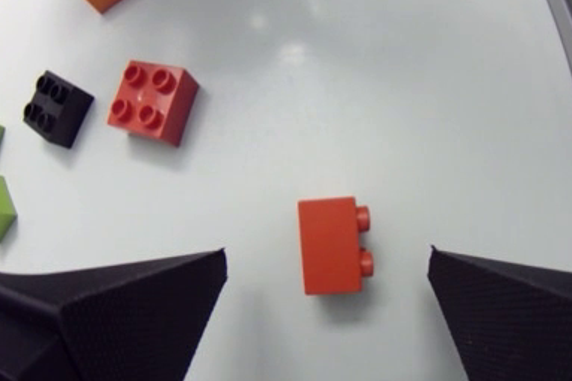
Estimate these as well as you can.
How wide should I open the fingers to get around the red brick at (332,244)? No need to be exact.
Roughly 2 centimetres.
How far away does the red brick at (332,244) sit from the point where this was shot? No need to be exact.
Looks like 11 centimetres.
